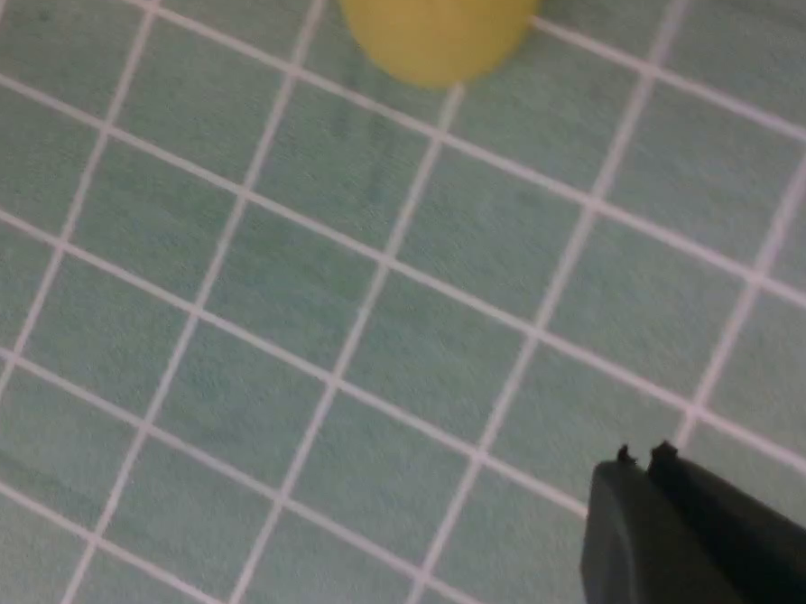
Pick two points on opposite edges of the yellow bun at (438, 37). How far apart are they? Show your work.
Physical size: about 4.8 cm
Edges: (355, 37), (522, 37)
Apparent size = 522 - 355 = 167 px
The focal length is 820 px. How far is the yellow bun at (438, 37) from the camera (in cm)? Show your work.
Depth = focal length * physical size / apparent size = 820 * 4.8 / 167 = 23.6 cm
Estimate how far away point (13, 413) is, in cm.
27.6
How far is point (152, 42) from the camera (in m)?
0.26
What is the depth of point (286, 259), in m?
0.25
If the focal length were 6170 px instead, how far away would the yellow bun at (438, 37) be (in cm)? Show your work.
Depth = focal length * physical size / apparent size = 6170 * 4.8 / 167 = 177.3 cm
